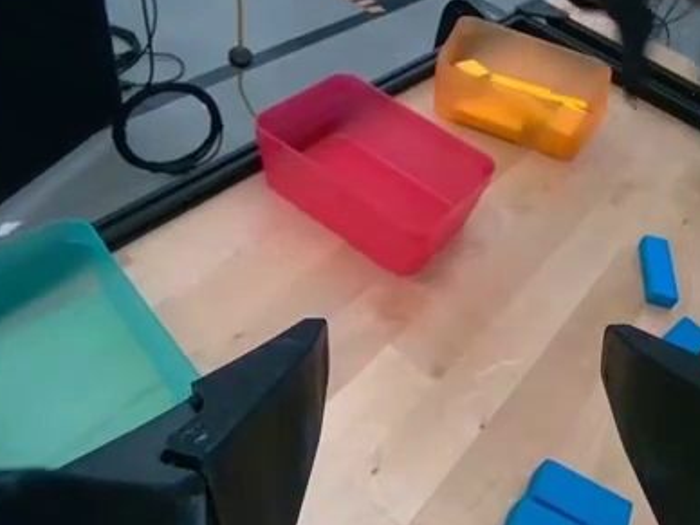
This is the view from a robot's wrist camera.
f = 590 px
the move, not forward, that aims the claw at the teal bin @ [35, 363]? 10.1 inches to the left, 5.6 inches down
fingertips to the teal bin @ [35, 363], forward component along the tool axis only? Approx. 9.3 inches
